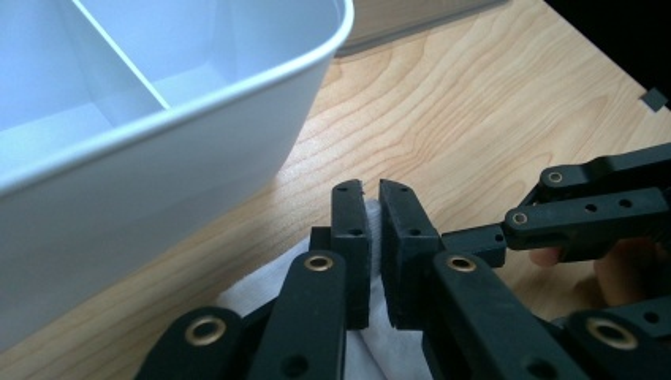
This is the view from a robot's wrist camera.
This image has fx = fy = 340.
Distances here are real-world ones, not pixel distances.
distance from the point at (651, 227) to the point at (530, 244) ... 4.9cm
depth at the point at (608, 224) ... 15.0cm
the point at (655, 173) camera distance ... 16.0cm
